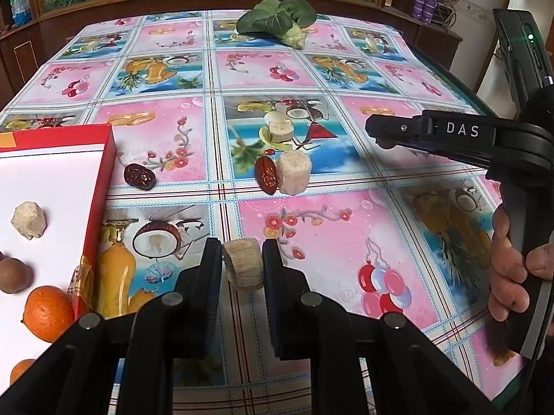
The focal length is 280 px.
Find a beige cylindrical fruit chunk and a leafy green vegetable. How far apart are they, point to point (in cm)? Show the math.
Beige cylindrical fruit chunk: pixel (243, 270), depth: about 11.8 cm
Leafy green vegetable: pixel (276, 20), depth: about 41.7 cm
Gap across the image: about 31.2 cm
Depth gap = 41.7 - 11.8 = 29.9 cm
Distance = sqrt(gap across the image^2 + depth gap^2) = sqrt(31.2^2 + 29.9^2) = 43.2 cm
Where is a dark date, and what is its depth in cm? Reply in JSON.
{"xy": [139, 177], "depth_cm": 19.7}
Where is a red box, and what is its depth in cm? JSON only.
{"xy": [105, 163], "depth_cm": 19.3}
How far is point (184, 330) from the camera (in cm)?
6.9
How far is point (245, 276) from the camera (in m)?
0.120
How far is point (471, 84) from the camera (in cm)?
116.7
